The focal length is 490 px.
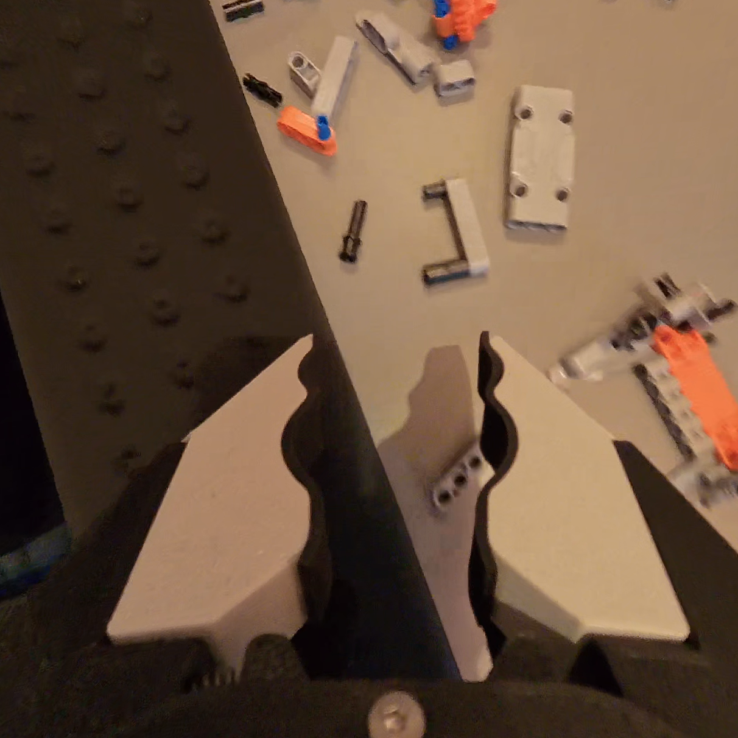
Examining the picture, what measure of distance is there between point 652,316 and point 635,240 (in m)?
0.037

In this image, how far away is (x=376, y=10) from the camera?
0.207 m

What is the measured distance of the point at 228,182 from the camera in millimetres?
176

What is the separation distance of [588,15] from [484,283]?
126 millimetres

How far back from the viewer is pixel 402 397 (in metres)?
0.179

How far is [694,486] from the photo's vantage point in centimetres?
16.7

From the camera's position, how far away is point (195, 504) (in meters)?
0.080

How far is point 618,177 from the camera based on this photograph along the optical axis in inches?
7.54

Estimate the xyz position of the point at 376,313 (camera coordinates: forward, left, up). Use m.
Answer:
(0.185, -0.004, 0.020)

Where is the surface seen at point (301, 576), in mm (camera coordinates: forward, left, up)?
(70, 9, -30)

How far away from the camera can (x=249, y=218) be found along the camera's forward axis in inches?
6.88

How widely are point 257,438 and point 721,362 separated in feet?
0.578

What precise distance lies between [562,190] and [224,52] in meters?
0.140

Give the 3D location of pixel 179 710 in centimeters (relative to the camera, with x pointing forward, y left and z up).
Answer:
(5.0, 1.9, -3.5)

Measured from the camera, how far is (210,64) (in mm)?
188

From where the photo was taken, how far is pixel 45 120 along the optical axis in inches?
7.10
